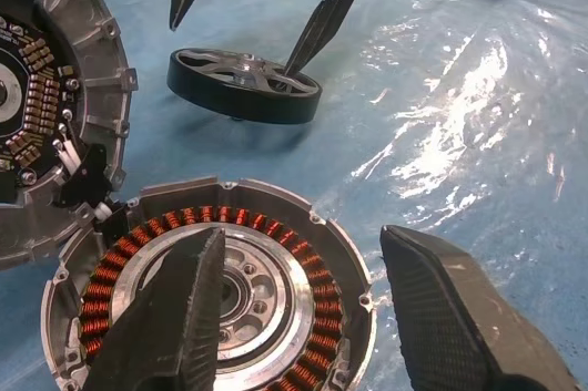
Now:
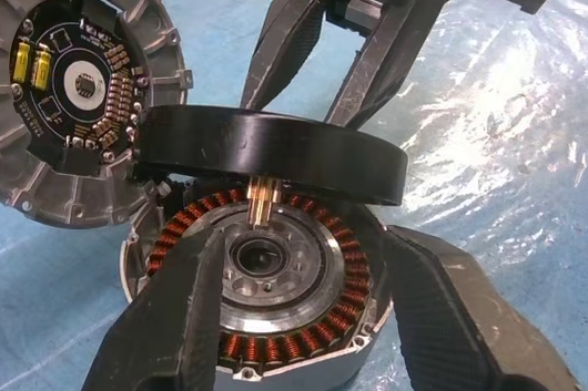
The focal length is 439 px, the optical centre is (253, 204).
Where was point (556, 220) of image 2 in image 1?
[538, 238]
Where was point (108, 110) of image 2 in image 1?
[26, 120]
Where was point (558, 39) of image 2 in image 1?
[530, 47]
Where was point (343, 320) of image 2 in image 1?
[311, 376]
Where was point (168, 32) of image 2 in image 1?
[103, 23]
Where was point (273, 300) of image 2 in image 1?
[229, 353]
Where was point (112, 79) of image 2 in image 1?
[31, 82]
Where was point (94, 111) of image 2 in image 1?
[7, 123]
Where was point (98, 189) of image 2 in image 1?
[13, 221]
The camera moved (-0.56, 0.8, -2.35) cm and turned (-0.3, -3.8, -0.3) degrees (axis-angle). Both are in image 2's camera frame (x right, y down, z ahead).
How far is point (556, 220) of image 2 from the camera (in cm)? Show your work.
Same point in image 1: (538, 238)
Lens distortion: small
Without the rotation = (538, 238) rotated by (0.3, 3.8, 0.3) degrees = (581, 239)
Disparity in x = 581 − 556 = 25 px
Pixels from centre = 581 − 253 = 328 px
Depth = (focal length × move right − pixels from centre × move ahead) ÷ disparity = (439 × (-0.56) − 328 × (-2.35)) ÷ 25 = (-245.84 − (-770.8)) ÷ 25 = 524.96 ÷ 25 = 21.0 cm
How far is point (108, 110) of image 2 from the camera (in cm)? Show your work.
Same point in image 1: (26, 120)
Lens distortion: small
Without the rotation = (26, 120) rotated by (0.3, 3.8, 0.3) degrees = (62, 119)
Disparity in x = 62 − 108 = -46 px
Pixels from centre = 62 − 253 = -191 px
Depth = (focal length × move right − pixels from centre × move ahead) ÷ disparity = (439 × (-0.56) − (-191) × (-2.35)) ÷ (-46) = (-245.84 − 448.85) ÷ (-46) = -694.69 ÷ (-46) = 15.1 cm
